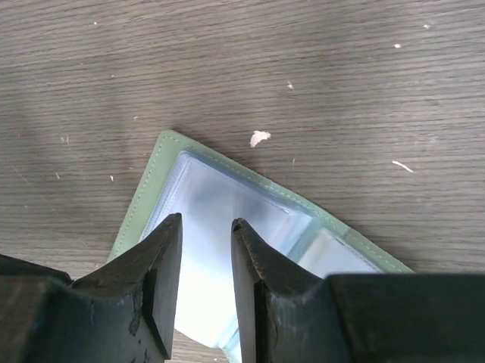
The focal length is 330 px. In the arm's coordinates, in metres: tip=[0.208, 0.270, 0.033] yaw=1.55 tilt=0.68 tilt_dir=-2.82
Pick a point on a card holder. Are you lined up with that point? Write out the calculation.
Card holder: at (228, 189)
Where the gripper would land if lowered vertically: (214, 214)
Error right in the picture ≈ 0.007 m
Error up in the picture ≈ 0.013 m
Picture right, in the arm's axes = (cos(yaw), sin(yaw)) = (cos(1.55), sin(1.55)) = (0.021, 1.000)
Picture up, in the arm's axes = (-sin(yaw), cos(yaw)) = (-1.000, 0.021)
Move = error right * picture right + error up * picture up = 0.007 * (0.021, 1.000) + 0.013 * (-1.000, 0.021) = (-0.013, 0.007) m
Target = tip + move = (0.208, 0.270) + (-0.013, 0.007) = (0.195, 0.277) m
Distance to move = sqrt((-0.013)^2 + 0.007^2) = 0.015 m
Lined up (within 0.02 m)? 0.015 < 0.02, so yes
